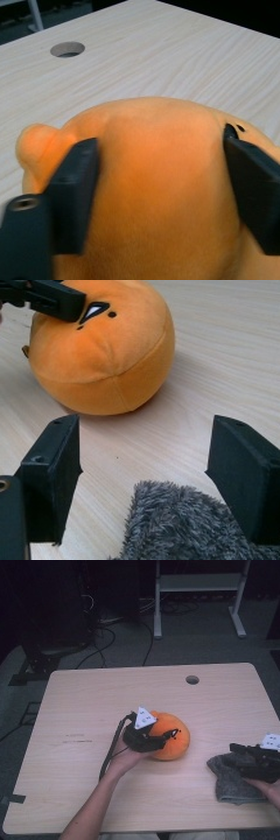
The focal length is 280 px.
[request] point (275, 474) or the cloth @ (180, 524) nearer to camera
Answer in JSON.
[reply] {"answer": "point (275, 474)"}
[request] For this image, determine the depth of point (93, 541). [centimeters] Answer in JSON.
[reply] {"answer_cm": 17.3}
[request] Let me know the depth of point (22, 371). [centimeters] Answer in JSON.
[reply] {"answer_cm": 34.0}
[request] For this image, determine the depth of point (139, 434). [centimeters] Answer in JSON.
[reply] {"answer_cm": 23.5}
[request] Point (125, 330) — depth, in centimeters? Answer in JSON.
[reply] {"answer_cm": 19.8}
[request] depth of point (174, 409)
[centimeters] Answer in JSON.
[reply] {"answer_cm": 25.2}
